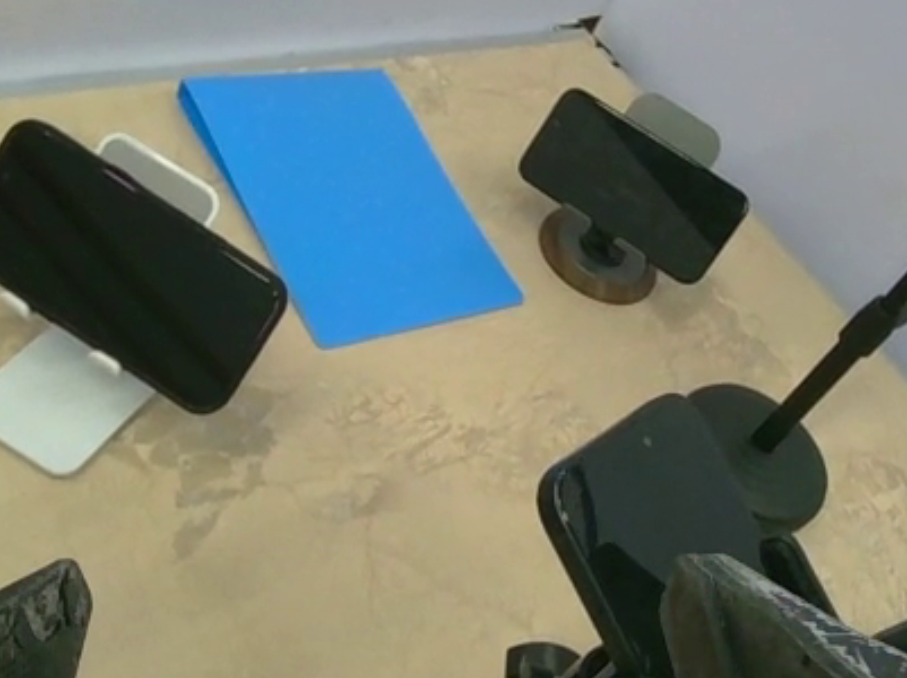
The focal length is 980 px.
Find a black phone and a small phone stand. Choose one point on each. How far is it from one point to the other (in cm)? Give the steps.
Black phone: pixel (116, 265), depth ≈ 44.1 cm
Small phone stand: pixel (62, 396), depth ≈ 49.4 cm
Gap in the image plane ≈ 7.4 cm
Depth gap = 49.4 - 44.1 = 5.3 cm
Total distance = √(gap in the image plane² + depth gap²) = √(7.4² + 5.3²) = 9.1 cm
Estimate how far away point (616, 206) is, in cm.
64.9
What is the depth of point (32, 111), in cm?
61.1
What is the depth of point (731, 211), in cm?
63.1
